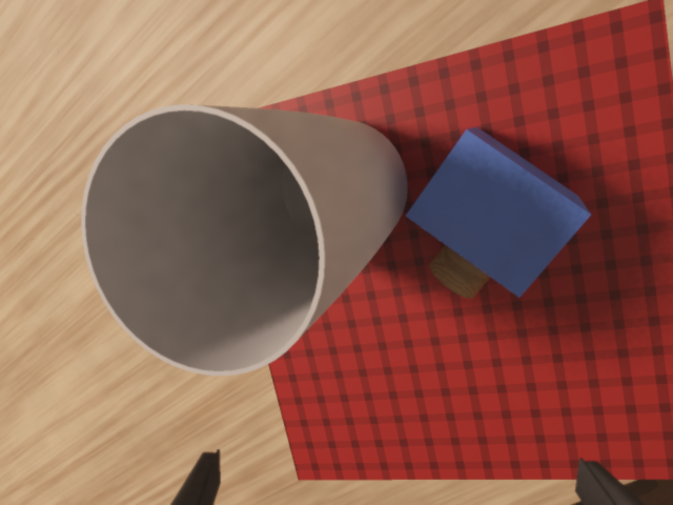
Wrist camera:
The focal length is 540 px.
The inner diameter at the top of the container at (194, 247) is 0.085 meters.
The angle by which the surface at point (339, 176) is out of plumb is 1°.
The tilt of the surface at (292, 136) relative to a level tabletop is 90°.
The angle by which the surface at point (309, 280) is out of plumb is 3°.
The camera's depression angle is 67°.
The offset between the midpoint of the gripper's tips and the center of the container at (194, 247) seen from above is 0.083 meters.
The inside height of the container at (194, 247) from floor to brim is 0.154 meters.
